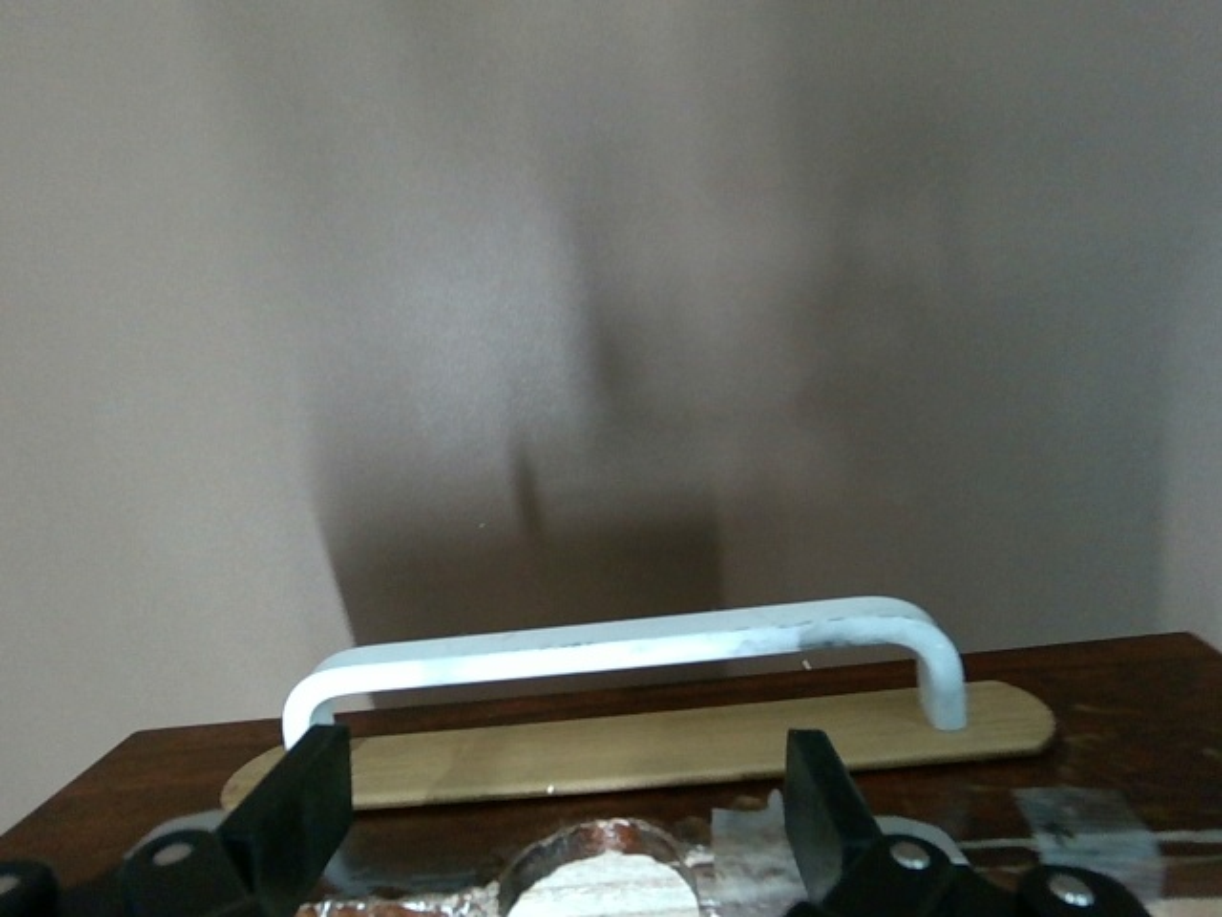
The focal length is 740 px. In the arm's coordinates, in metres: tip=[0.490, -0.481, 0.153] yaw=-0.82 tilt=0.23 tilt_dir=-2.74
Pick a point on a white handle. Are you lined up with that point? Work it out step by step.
White handle: at (632, 652)
Where the gripper would land: (621, 500)
Error right in the picture: about 0.012 m
Error up in the picture: about 0.015 m (as if seen from straight overhead; perspective puts the point's pixel below the landing spot)
Picture right, in the arm's axes = (cos(yaw), sin(yaw)) = (cos(-0.82), sin(-0.82)) = (0.682, -0.731)
Picture up, in the arm's axes = (-sin(yaw), cos(yaw)) = (0.731, 0.682)
Move = error right * picture right + error up * picture up = 0.012 * (0.682, -0.731) + 0.015 * (0.731, 0.682) = (0.019, 0.001) m
Goal = tip + move = (0.490, -0.481) + (0.019, 0.001) = (0.509, -0.480) m
Length of the move = sqrt(0.019^2 + 0.001^2) = 0.019 m
Lined up (within 0.02 m)? 0.019 < 0.02, so yes
